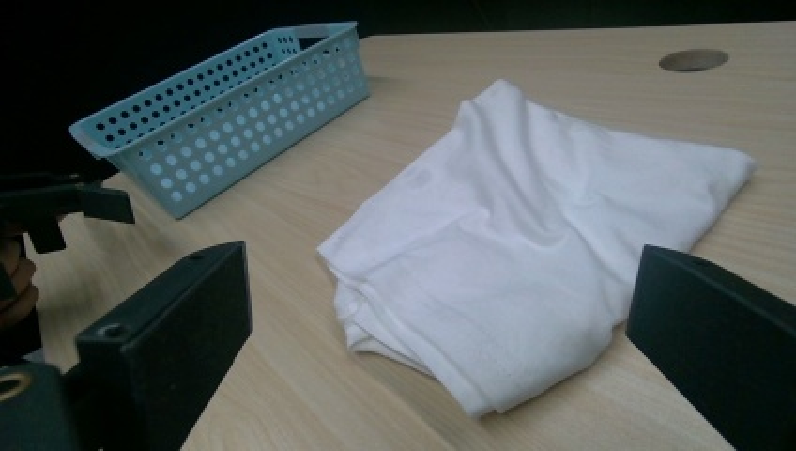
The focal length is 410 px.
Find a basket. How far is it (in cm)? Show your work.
Position in the image: (233, 104)
Edge pixels: (122, 172), (360, 59)
Apparent span = sqrt((360 - 122)^2 + (172 - 59)^2) = 263 px
True span: about 27.5 cm
Distance = focal length * true span / apparent span = 410 * 27.5 / 263 = 42.9 cm
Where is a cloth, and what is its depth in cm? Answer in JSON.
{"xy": [545, 226], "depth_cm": 22.4}
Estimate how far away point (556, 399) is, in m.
0.169
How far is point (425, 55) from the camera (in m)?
0.584
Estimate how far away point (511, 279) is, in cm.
20.3
